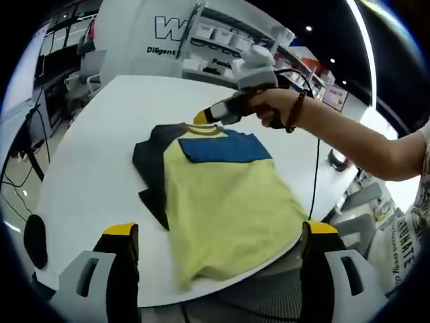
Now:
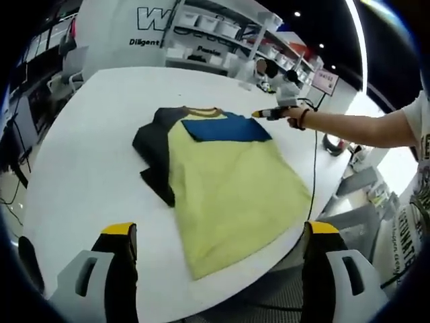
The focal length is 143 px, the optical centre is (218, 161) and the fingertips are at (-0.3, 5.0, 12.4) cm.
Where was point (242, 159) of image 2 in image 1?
[238, 180]
